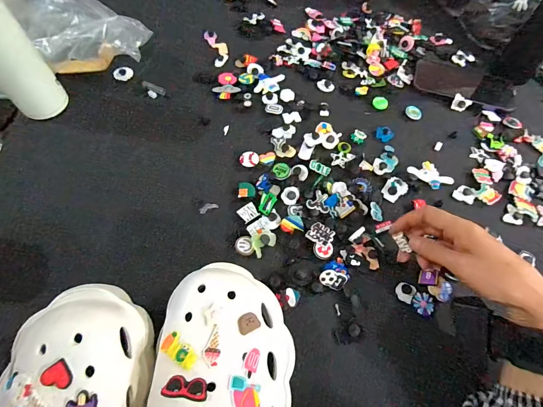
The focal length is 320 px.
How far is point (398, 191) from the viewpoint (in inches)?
16.73

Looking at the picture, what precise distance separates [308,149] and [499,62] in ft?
1.232

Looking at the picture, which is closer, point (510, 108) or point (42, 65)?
point (42, 65)

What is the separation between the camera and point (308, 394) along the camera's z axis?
321mm

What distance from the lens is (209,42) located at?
1.827 feet

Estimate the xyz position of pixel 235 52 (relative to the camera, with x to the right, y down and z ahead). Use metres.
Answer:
(-0.061, -0.255, 0.546)

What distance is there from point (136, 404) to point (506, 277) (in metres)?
0.326

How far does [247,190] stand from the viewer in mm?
414

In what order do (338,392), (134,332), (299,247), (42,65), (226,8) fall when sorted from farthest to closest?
(226,8) → (42,65) → (299,247) → (338,392) → (134,332)

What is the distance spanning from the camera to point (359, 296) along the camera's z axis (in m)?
0.361

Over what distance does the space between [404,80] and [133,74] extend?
17.34 inches

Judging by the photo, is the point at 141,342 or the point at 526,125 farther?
the point at 526,125

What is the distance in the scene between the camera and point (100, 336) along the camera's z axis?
0.246 m

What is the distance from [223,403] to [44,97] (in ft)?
1.499

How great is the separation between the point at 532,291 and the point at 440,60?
0.449 meters

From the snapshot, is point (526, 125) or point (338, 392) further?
point (526, 125)

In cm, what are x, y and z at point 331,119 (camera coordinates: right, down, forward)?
(9.3, -12.8, 48.9)

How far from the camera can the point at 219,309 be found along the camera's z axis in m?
0.273

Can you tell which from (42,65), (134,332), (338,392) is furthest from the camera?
(42,65)

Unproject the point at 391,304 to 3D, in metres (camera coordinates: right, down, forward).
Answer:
(0.134, 0.113, 0.357)

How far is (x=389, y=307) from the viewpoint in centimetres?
35.5

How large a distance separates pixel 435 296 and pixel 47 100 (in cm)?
56.5

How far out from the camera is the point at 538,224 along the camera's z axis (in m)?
0.414
